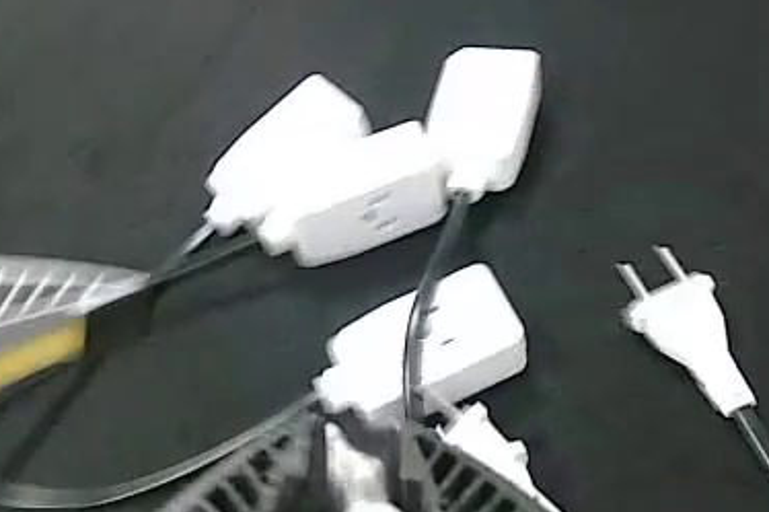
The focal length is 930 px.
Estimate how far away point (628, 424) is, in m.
0.25
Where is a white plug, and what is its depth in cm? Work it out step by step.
Position in the image: (486, 93)
Endpoints: (463, 192), (497, 48)
Span in pixels = √((497 − 463)² + (192 − 48)²) = 148 px
Real span ≈ 4.9 cm
Depth = focal length × real span / span in pixels = 930 × 4.9 / 148 = 30.8 cm
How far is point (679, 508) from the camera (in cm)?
23.7
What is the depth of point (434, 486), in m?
0.12
